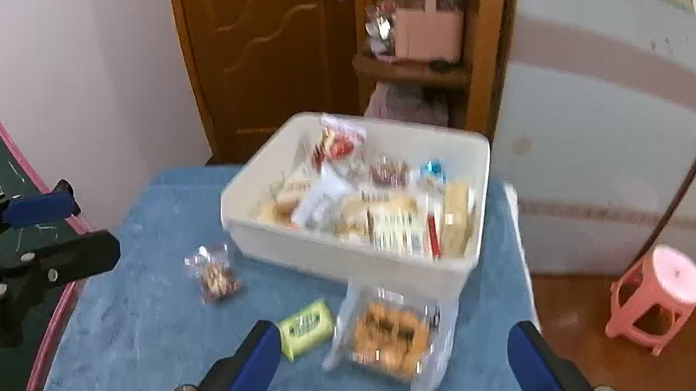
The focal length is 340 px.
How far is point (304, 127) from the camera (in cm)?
52.7
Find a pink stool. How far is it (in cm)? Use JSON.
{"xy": [667, 277], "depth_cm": 82.5}
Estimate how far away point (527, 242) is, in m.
1.091
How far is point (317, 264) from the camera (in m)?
0.381
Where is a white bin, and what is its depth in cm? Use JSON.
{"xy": [465, 155], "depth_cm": 49.3}
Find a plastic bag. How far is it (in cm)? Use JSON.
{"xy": [394, 334], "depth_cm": 32.1}
